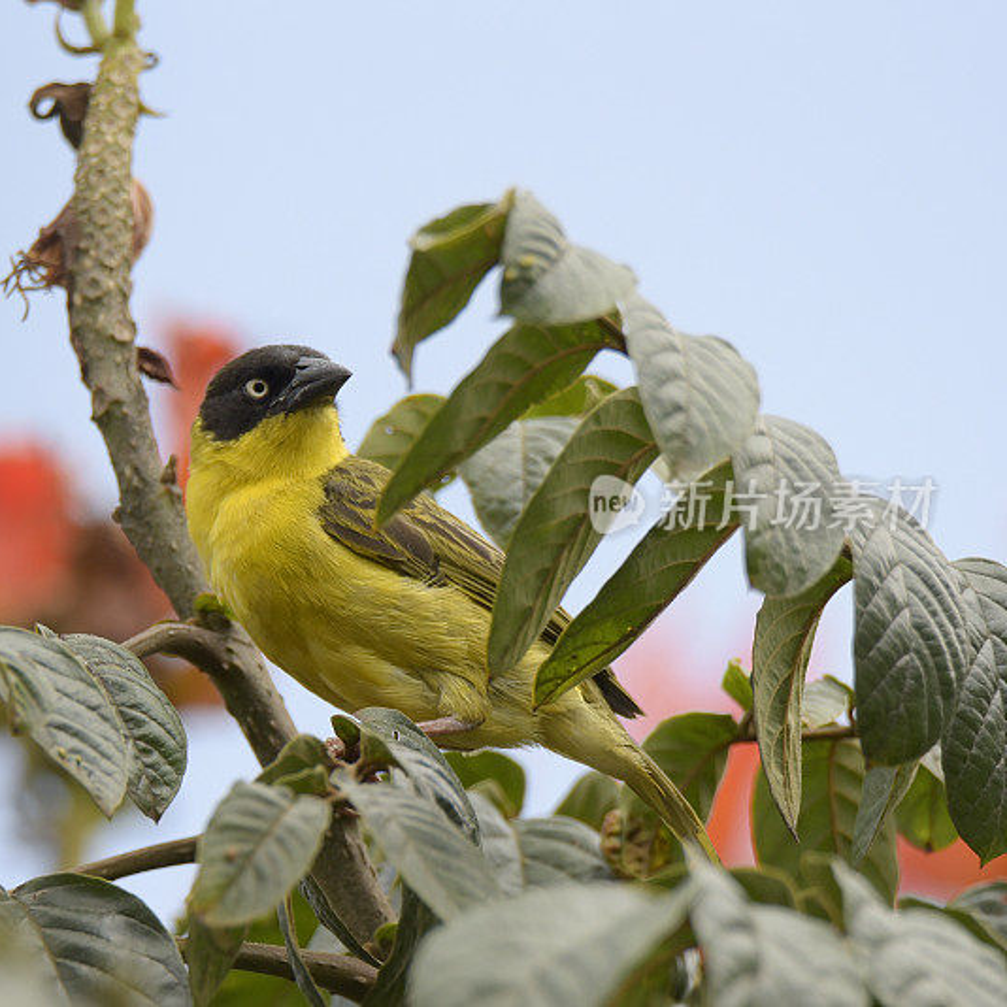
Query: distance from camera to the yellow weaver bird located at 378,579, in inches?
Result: It's 16in away.
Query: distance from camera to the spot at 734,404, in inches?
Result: It's 9in away.
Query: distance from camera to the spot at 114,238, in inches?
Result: It's 13in away.
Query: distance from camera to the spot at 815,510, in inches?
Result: It's 10in away.
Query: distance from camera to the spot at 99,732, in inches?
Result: It's 10in away.
